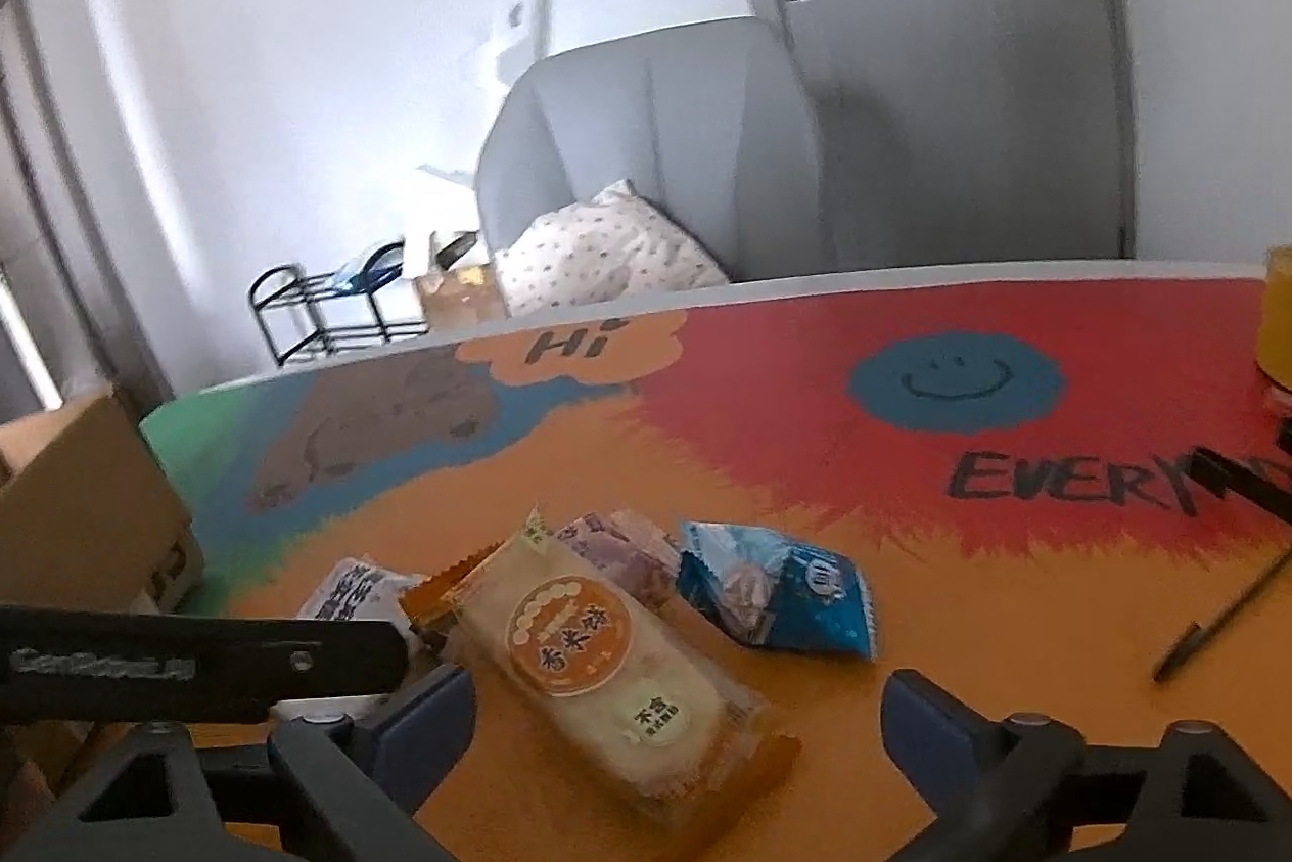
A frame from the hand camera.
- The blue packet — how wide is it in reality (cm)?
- My estimate is 3 cm.
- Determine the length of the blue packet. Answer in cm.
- Around 5 cm long.
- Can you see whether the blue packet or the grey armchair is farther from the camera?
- The grey armchair.
